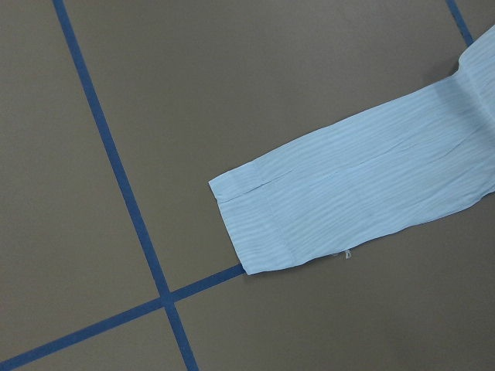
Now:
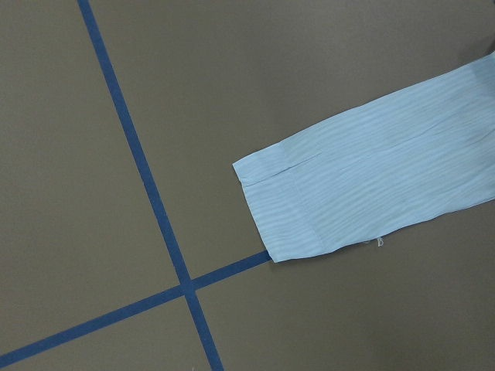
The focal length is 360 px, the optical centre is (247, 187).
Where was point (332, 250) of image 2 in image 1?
[302, 263]
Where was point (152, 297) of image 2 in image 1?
[133, 309]
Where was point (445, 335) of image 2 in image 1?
[410, 341]
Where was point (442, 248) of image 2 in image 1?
[407, 259]
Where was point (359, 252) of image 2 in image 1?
[328, 264]
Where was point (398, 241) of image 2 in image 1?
[366, 253]
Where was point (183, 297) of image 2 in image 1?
[163, 308]
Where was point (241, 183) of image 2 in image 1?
[217, 200]
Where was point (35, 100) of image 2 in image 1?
[21, 124]
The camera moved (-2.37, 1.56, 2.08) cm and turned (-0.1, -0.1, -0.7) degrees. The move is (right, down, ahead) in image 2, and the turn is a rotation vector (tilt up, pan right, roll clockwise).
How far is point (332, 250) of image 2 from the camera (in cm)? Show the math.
In image 1: (302, 263)
Lens distortion: small
Corrected for the turn = (302, 263) rotated by (0.1, 0.1, 0.7) degrees = (302, 263)
Shift in x = 302 − 332 = -30 px
Pixels from centre = 302 − 247 = 55 px
Depth = (focal length × move right − pixels from centre × move ahead) / shift = (360 × (-2.37) − 55 × 2.08) / (-30) = (-853.2 − 114.4) / (-30) = -967.6 / (-30) = 32.3 cm
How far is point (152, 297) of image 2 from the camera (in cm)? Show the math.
In image 1: (133, 309)
Lens distortion: small
Corrected for the turn = (133, 309) rotated by (0.1, 0.1, 0.7) degrees = (132, 307)
Shift in x = 132 − 152 = -20 px
Pixels from centre = 132 − 247 = -115 px
Depth = (focal length × move right − pixels from centre × move ahead) / shift = (360 × (-2.37) − (-115) × 2.08) / (-20) = (-853.2 − (-239.2)) / (-20) = -614 / (-20) = 30.7 cm
